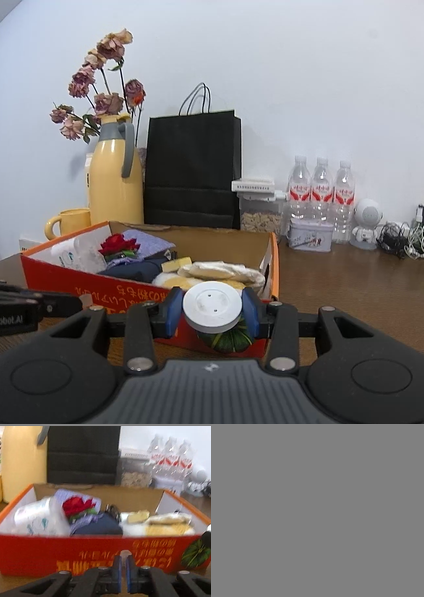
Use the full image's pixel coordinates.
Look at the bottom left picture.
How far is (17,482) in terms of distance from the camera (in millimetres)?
430

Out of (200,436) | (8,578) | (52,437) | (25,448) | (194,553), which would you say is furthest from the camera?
(200,436)

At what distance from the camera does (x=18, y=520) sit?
22.3cm

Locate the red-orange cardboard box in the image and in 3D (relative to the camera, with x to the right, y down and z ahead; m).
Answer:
(35, 554), at (-0.083, 0.050, 0.193)

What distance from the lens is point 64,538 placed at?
7.41 inches

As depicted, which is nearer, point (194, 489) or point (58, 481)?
point (58, 481)

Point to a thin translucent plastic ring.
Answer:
(124, 553)

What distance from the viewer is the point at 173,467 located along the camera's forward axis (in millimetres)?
651

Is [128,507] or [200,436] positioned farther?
[200,436]

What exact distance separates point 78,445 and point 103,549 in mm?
443

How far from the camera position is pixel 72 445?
55.0cm

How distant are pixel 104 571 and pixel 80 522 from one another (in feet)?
0.559

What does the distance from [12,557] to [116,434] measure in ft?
1.574

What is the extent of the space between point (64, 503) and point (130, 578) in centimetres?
19.9

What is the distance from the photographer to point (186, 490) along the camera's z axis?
719 mm

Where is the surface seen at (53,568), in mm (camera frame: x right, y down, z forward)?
(-64, 69, 205)

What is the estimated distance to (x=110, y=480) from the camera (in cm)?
58.9

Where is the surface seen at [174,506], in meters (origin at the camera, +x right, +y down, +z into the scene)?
(0.151, -0.012, 0.370)

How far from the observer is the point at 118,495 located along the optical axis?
0.419 m
